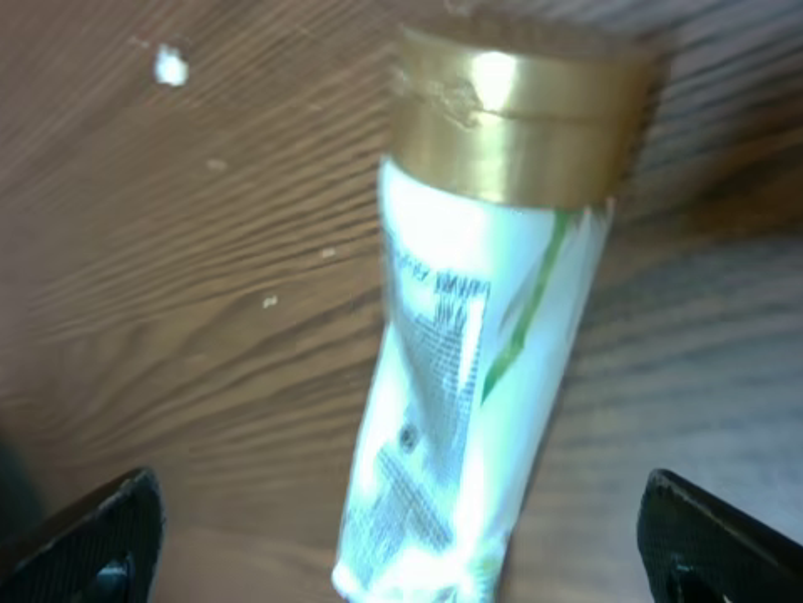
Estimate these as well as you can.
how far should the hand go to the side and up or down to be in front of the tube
21 millimetres right / 64 millimetres up

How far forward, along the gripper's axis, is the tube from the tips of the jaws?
~28 millimetres

